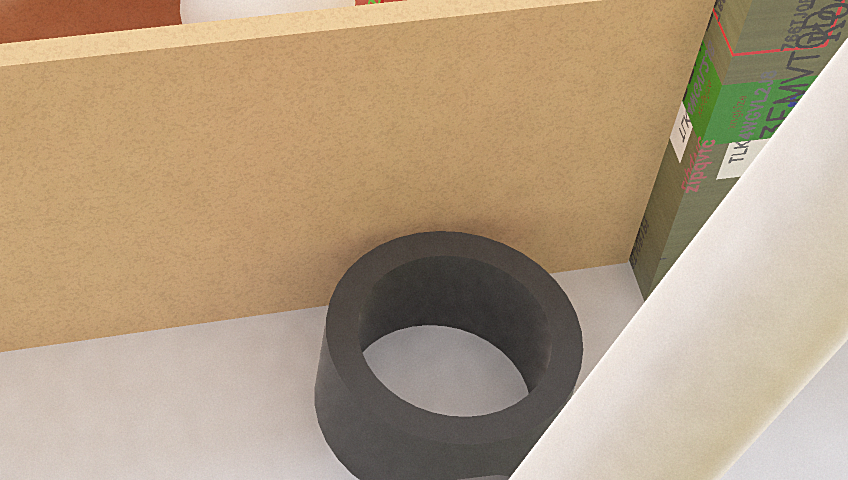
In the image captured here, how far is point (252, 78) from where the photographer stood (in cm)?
79.7

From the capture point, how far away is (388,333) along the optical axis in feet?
3.02

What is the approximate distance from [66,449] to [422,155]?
0.587 feet

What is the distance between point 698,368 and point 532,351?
0.37 metres

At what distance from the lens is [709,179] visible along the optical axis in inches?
34.80

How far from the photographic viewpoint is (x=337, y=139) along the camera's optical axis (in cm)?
83.8

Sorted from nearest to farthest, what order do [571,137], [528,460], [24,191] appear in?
[528,460] → [24,191] → [571,137]

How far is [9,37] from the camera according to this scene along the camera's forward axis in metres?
0.99

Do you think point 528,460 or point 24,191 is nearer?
point 528,460

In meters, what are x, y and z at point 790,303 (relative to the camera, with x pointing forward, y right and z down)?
(0.498, 0.082, 0.014)

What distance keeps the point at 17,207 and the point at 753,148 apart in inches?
11.20

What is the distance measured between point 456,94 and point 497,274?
0.09 metres

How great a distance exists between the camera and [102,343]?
35.37 inches

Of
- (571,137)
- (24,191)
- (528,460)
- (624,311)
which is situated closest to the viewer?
(528,460)

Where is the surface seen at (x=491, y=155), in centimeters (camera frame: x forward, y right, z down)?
(87.1, 2.6, -3.3)

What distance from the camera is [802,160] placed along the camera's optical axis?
478mm

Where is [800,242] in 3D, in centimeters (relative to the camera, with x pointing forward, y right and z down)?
(48.6, 8.2, 0.1)

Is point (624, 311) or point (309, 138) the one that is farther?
point (624, 311)

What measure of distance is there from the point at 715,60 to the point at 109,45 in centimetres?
22.9

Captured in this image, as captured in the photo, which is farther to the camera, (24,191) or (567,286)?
(567,286)

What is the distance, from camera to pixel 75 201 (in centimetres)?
82.6

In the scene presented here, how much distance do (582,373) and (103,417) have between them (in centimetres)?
19.6

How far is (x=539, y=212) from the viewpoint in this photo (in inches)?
35.87
